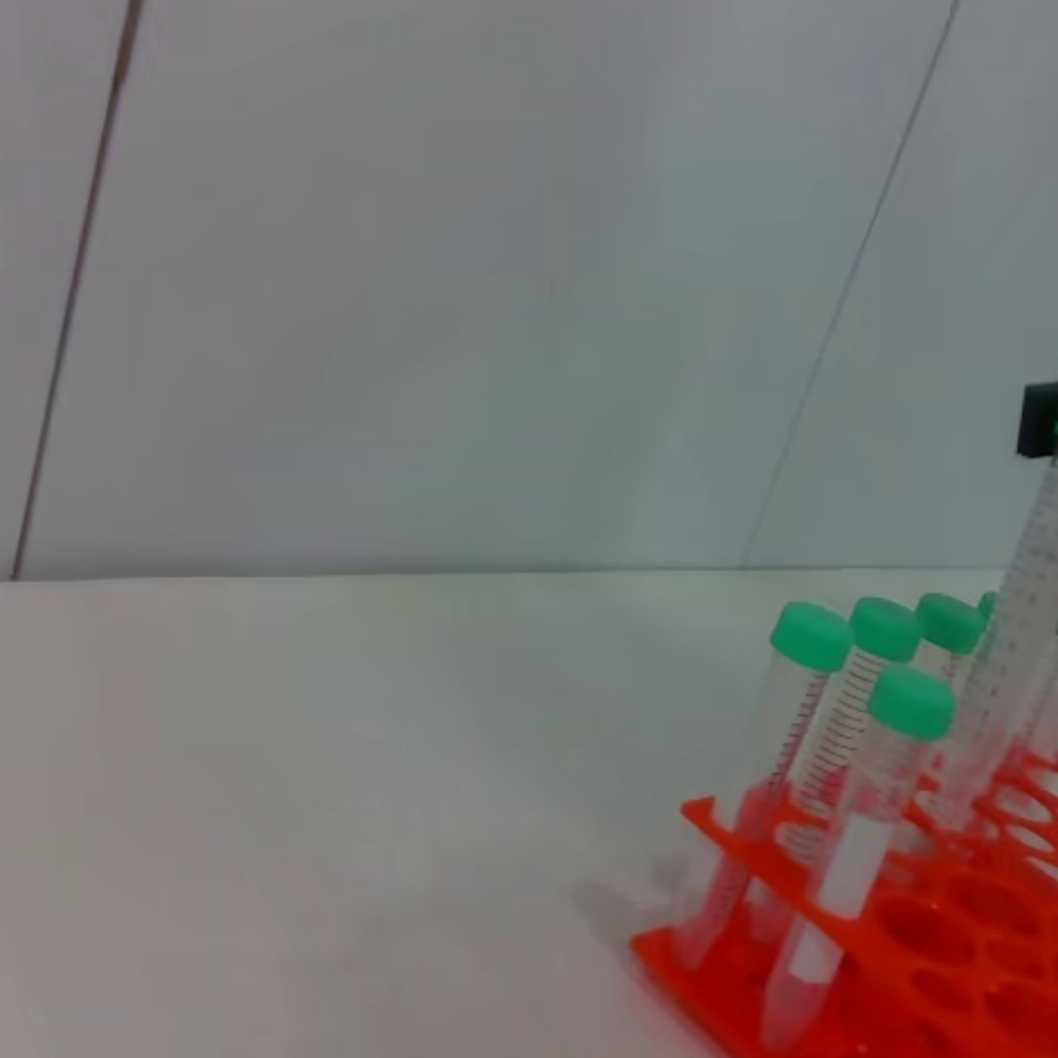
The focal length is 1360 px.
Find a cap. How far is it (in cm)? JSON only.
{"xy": [910, 701], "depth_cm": 33.9}
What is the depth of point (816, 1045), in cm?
36.4
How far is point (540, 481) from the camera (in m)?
0.66
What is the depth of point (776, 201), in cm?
67.0
